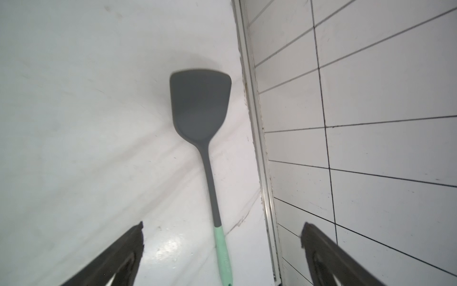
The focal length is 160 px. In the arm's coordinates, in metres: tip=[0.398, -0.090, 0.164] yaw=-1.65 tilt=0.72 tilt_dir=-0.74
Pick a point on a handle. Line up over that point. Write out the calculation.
Handle: pixel (223, 247)
Spot straight below the gripper: (173, 190)
Gap right in the picture ≈ 0.077 m
Gap up in the picture ≈ -0.085 m
Picture right, in the arm's axes = (cos(yaw), sin(yaw)) = (cos(-1.65), sin(-1.65)) = (-0.079, -0.997)
Picture up, in the arm's axes = (-sin(yaw), cos(yaw)) = (0.997, -0.079)
Move = gap right · picture right + gap up · picture up = 0.077 · (-0.079, -0.997) + (-0.085) · (0.997, -0.079) = (-0.091, -0.070) m
Goal = tip + move = (0.398, -0.090) + (-0.091, -0.070) = (0.307, -0.160) m
Distance to move = √((-0.091)² + (-0.070)²) = 0.115 m
Lined up before moving (within 0.02 m)? 0.115 ≥ 0.02, so no
